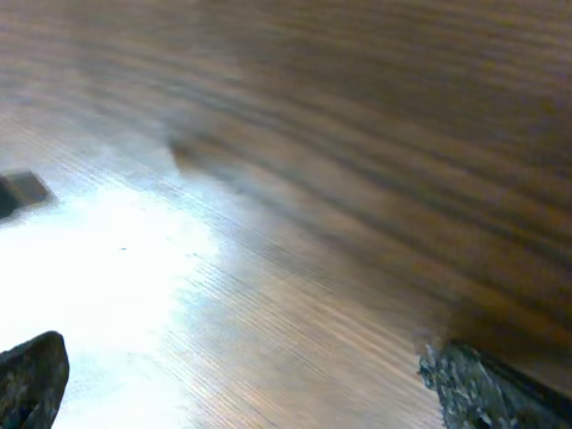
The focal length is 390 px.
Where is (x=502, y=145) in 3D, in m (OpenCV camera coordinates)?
(0.048, -0.015, 0.089)

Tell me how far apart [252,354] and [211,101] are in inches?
3.35

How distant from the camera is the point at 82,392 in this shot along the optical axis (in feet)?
0.610

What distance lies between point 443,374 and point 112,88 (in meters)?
0.143

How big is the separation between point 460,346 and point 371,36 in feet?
0.252

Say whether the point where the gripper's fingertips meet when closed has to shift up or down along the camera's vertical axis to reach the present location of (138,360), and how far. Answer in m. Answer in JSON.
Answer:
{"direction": "down", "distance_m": 0.028}

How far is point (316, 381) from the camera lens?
121 mm

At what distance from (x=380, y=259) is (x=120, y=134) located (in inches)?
4.15

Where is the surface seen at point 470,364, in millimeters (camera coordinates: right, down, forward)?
(39, 32, 85)

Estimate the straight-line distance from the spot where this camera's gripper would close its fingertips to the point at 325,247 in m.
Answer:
0.036

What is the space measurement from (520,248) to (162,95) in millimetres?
114

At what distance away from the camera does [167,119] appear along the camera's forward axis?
132 mm

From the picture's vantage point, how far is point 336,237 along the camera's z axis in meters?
0.110

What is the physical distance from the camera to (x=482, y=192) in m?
0.092

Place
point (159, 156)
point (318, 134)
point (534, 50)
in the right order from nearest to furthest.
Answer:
1. point (534, 50)
2. point (318, 134)
3. point (159, 156)

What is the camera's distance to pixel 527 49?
8.4 cm

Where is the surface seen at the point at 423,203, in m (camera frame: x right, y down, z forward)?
(0.034, -0.003, 0.098)

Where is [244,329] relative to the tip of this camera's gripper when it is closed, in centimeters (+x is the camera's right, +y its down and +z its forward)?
(-0.7, 0.4, 3.6)

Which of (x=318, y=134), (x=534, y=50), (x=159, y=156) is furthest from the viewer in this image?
(x=159, y=156)

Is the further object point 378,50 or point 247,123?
point 247,123

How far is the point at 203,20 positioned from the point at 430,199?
86 mm

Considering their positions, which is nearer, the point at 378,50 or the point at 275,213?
the point at 378,50

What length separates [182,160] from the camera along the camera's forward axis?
0.432 ft

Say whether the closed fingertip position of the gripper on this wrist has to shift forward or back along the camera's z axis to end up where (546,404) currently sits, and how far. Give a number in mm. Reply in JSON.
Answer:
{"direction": "back", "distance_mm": 28}

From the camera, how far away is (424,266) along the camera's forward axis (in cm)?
10.1

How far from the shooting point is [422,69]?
0.094 meters

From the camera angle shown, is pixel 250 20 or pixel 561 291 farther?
pixel 250 20
